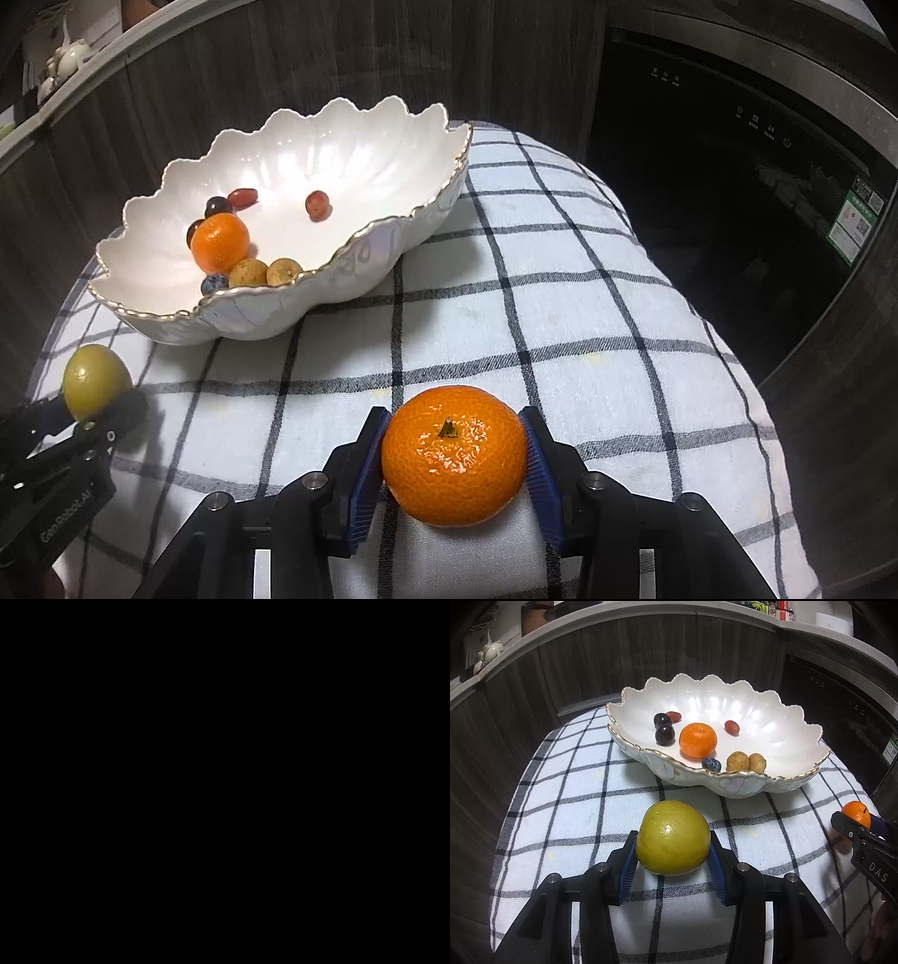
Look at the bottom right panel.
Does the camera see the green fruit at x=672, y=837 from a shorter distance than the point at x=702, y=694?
yes
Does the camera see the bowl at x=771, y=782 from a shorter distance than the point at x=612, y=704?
yes
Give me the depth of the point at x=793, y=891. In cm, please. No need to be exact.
5
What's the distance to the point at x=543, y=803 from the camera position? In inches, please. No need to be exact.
7
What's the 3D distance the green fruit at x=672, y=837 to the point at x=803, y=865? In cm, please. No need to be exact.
14
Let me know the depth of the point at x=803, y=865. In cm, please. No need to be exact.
11
